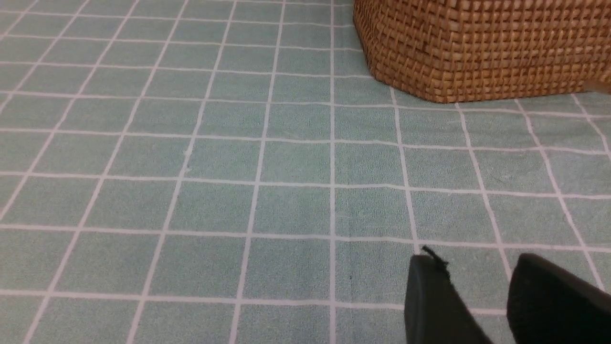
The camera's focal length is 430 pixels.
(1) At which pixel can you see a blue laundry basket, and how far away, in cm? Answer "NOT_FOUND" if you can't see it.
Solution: NOT_FOUND
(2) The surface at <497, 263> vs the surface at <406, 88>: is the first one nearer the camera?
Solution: Yes
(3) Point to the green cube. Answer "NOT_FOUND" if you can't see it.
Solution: NOT_FOUND
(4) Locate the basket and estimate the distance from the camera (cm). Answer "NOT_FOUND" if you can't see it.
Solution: <477, 48>, 30.1 cm
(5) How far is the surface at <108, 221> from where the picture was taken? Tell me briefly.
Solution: Estimated at 25.7 cm.
